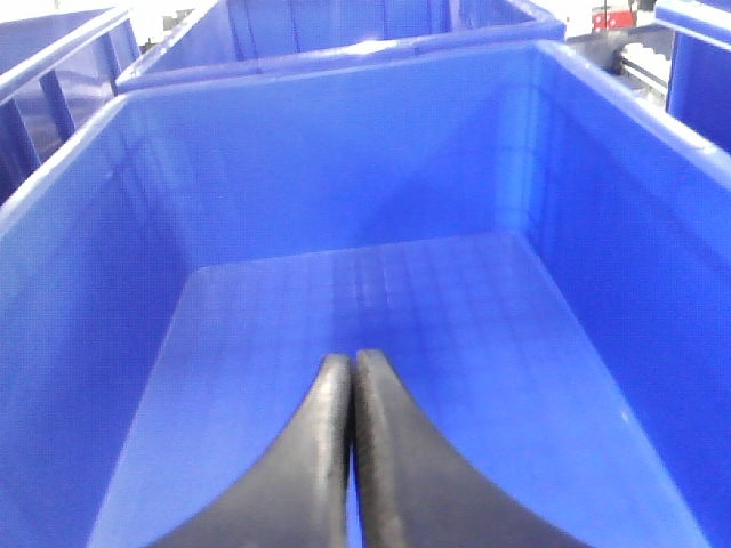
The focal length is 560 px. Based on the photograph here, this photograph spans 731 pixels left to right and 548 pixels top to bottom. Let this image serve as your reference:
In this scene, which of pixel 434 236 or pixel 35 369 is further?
pixel 434 236

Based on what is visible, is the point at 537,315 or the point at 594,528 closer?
the point at 594,528

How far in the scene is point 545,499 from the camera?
0.946 ft

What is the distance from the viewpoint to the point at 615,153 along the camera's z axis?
31.4 centimetres

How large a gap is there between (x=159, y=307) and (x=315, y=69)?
8.37 inches

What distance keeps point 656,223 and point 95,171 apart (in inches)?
12.70

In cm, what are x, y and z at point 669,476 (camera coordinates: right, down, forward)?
(15.5, 11.2, 28.1)

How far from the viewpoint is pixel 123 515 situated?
0.304m

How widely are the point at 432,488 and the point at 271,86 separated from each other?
387 mm

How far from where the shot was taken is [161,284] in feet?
1.411

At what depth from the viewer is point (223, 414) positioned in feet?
1.171

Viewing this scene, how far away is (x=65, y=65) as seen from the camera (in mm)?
703

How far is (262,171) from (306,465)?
0.394 m

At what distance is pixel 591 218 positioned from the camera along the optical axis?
0.352m

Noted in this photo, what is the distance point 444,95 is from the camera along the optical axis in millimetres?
427

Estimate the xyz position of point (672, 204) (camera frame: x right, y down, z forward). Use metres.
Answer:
(0.146, -0.020, 0.262)

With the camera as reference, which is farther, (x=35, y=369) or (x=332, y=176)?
(x=332, y=176)

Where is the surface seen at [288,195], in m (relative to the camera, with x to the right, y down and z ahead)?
(-0.055, -0.044, 0.468)

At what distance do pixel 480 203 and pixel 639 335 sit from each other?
0.646ft

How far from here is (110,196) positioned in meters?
0.371

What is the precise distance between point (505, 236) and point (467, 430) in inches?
7.82

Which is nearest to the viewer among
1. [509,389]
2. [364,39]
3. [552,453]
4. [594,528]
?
[594,528]

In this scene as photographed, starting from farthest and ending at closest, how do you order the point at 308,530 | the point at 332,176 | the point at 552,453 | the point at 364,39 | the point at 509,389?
the point at 364,39, the point at 332,176, the point at 509,389, the point at 552,453, the point at 308,530
